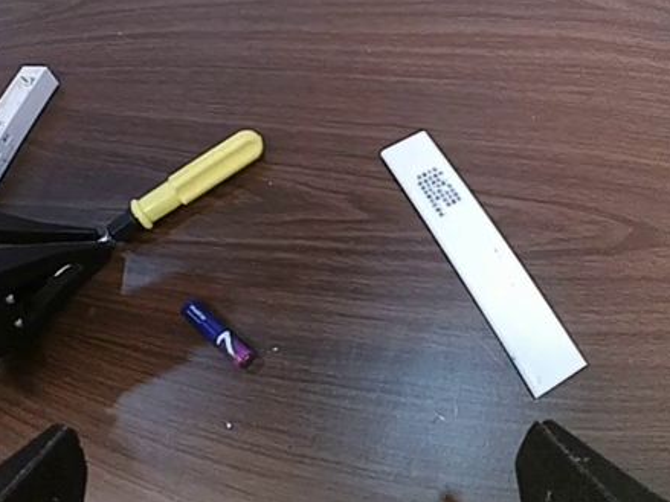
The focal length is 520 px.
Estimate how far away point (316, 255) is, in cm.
25.9
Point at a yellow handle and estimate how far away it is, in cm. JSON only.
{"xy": [241, 150], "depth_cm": 28.9}
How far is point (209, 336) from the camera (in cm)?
23.8
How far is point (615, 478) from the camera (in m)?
0.064
